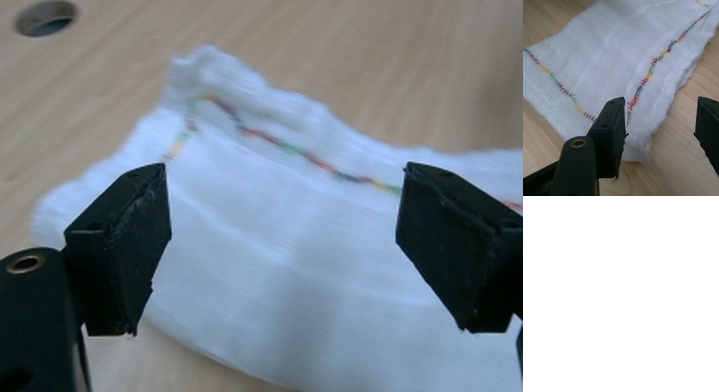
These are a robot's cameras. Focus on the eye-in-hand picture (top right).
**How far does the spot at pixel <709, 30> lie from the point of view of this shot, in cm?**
roughly 19.5 centimetres

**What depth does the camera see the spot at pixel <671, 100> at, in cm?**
roughly 16.0 centimetres

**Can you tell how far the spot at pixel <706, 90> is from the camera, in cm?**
roughly 16.9 centimetres

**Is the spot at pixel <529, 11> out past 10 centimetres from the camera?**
yes

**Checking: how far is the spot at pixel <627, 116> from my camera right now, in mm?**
roughly 153 millimetres

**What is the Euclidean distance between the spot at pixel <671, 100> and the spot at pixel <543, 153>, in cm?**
roughly 11.5 centimetres

